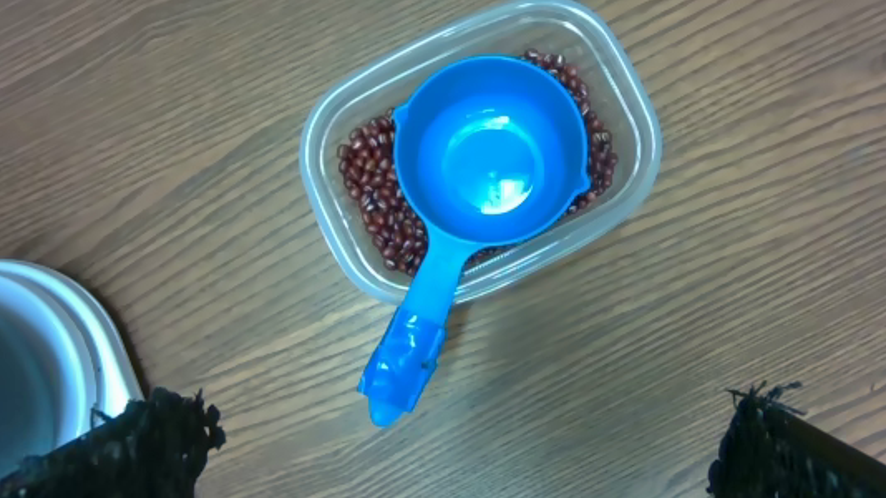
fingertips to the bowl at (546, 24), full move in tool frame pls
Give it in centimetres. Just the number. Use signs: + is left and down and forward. [-3.5, -5.4, 20.4]
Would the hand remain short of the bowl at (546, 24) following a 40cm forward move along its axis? no
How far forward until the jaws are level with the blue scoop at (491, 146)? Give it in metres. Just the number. 0.191
